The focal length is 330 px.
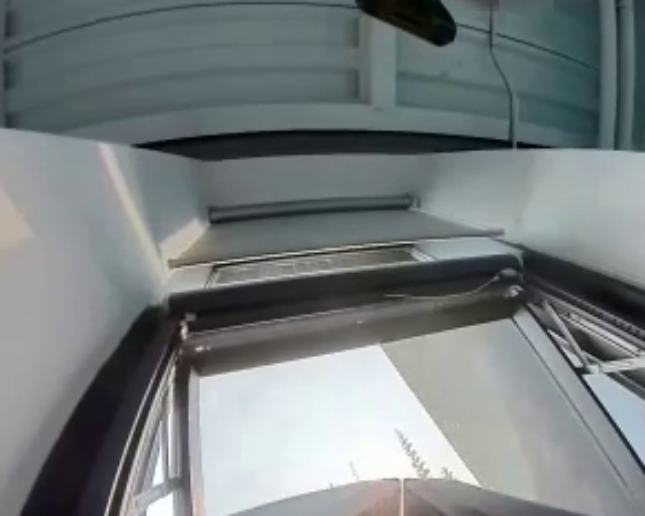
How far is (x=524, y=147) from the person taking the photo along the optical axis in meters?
1.478

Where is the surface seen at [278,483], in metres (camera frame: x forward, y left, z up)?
(0.407, 0.074, -0.303)

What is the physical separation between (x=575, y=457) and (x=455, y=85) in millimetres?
1673

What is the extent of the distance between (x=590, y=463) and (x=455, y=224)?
0.719 metres

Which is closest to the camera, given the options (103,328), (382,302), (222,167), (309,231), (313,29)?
(103,328)

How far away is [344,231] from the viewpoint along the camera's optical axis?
950 millimetres

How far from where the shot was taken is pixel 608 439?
0.375 meters

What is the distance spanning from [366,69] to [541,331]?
1.252 metres

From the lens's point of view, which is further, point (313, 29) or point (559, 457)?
point (313, 29)

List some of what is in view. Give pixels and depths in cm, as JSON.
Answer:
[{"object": "dark bar", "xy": [351, 306], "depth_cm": 57.1}]

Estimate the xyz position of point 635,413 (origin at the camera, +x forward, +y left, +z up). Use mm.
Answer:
(358, -501, -243)

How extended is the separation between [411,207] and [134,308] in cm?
105.0

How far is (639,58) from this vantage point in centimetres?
123.3

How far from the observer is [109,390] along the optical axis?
31.4 cm

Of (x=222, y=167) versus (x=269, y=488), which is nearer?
(x=269, y=488)

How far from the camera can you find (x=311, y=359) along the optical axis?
57.9cm

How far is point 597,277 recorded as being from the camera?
47.3 cm

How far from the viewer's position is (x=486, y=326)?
634 mm
